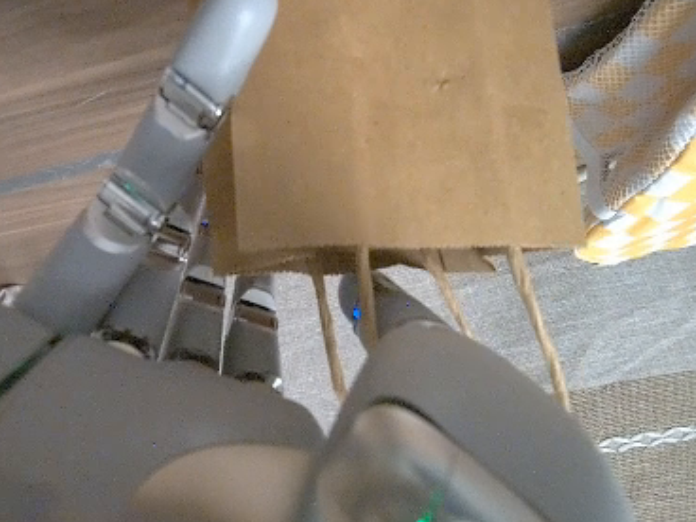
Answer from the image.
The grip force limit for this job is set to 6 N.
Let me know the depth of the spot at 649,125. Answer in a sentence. The z-distance from the camera to the spot at 649,125 is 12.3 inches.
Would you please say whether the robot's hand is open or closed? It looks open.
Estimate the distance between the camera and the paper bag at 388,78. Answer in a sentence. In camera coordinates, the paper bag at 388,78 has a depth of 4.5 inches.
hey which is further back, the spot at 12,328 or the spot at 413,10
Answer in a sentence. Of the pair the spot at 12,328 and the spot at 413,10, the one farther out is the spot at 413,10.
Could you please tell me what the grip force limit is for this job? The grip force limit for this job is 6 N.
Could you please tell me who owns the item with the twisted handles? The photo can't show that.
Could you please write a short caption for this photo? A grey robotic hand reaches toward a brown paper bag with twisted handles.
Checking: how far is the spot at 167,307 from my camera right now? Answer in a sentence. Relative to the camera, the spot at 167,307 sits at a depth of 4.0 inches.
